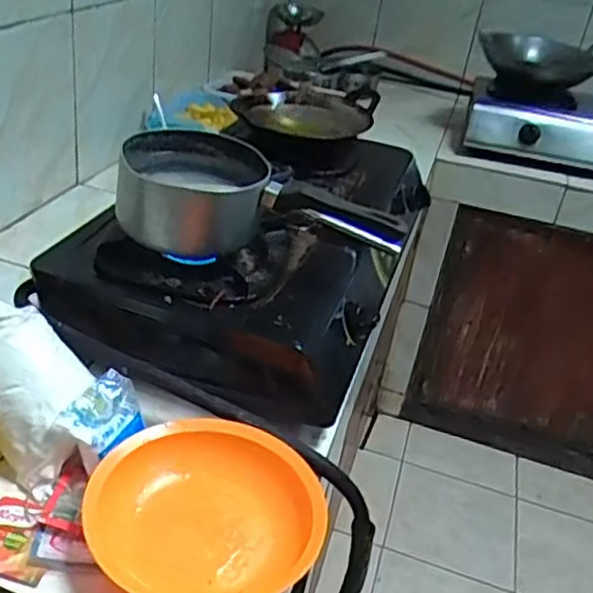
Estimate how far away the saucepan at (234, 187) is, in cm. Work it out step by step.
Edges: (115, 207), (405, 224)
True span: about 33.3 cm
Span in the image = sqrt((405 - 115)^2 + (224 - 207)^2) = 290 px
Focal length: about 680 px
Distance from the camera = focal length * true span / span in the image = 680 * 33.3 / 290 = 78.1 cm
